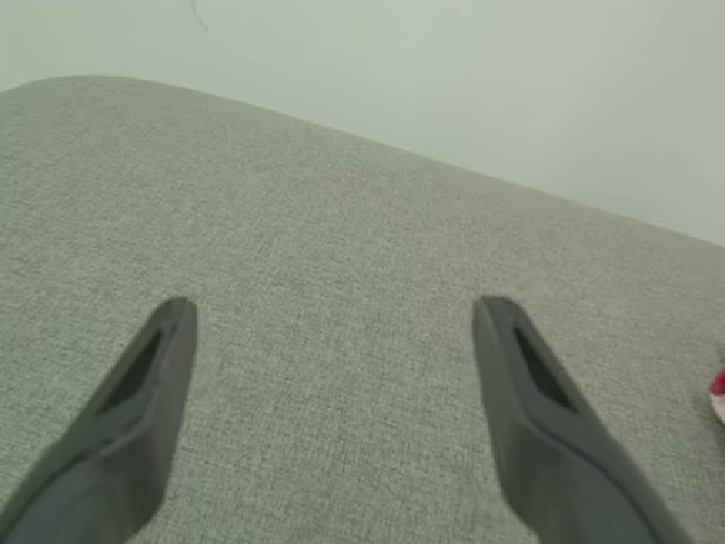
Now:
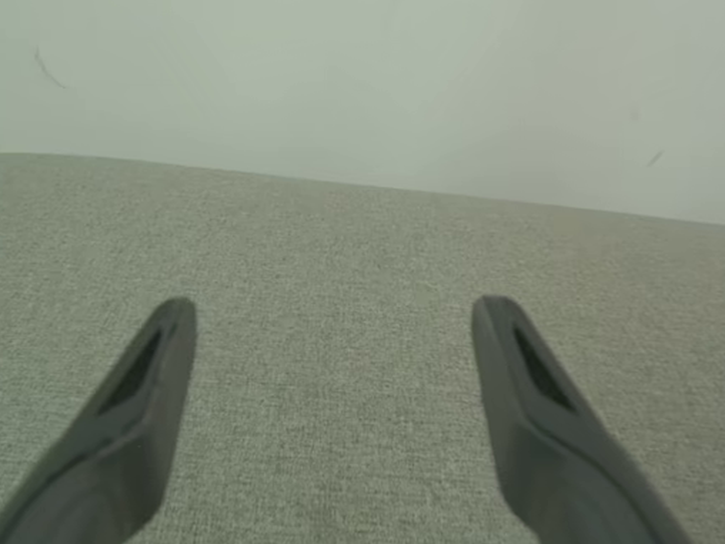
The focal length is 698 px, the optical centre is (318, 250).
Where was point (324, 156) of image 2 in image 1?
[447, 141]
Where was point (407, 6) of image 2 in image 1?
[563, 6]
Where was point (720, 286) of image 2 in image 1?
out of view
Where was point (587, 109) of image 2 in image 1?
[723, 142]
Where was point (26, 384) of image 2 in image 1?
[186, 294]
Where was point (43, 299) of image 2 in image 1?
[199, 219]
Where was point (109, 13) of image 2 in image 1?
out of view
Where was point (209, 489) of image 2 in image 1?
[356, 423]
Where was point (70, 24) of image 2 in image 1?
out of view
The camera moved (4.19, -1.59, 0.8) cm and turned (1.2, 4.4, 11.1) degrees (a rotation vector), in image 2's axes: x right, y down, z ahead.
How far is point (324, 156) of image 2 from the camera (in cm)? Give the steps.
Same point in image 1: (447, 141)
Lens distortion: small
Corrected for the turn = (447, 141) rotated by (-1.2, -4.4, -11.1) degrees = (371, 140)
Disparity in x = 371 − 324 = 47 px
Pixels from centre = 371 − 318 = 53 px
Depth = (focal length × move right − pixels from centre × move ahead) / disparity = (698 × 4.19 − 53 × 0.8) / 47 = (2924.62 − 42.4) / 47 = 2882.22 / 47 = 61.3 cm
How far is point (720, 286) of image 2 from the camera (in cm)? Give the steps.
Same point in image 1: out of view, so can't triangulate
Depth by eye ≈ 36.9 cm
